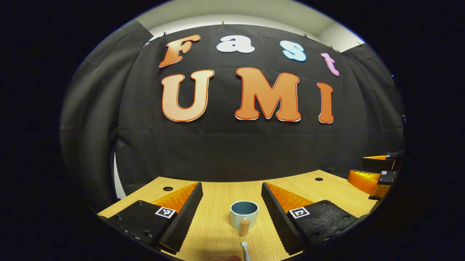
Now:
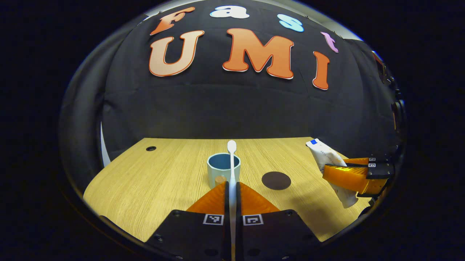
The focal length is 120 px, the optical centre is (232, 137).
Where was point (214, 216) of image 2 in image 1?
on the gripper
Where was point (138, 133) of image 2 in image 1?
[154, 172]
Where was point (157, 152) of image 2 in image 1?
[174, 192]
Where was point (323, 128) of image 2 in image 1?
[331, 159]
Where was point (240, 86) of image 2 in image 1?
[251, 133]
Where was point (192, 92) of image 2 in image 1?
[205, 140]
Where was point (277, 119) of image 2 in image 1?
[287, 161]
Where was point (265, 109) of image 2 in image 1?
[276, 154]
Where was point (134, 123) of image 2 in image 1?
[150, 161]
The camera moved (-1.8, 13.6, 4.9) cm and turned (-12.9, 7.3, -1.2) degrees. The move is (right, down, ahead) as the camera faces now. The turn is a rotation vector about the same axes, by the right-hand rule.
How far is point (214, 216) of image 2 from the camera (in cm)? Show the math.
In image 1: it moves with the camera, so can't triangulate
Depth ≈ 6.6 cm
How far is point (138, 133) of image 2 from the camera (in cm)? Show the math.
In image 1: (154, 172)
Lens distortion: too large to triangulate
Depth ≈ 62.2 cm
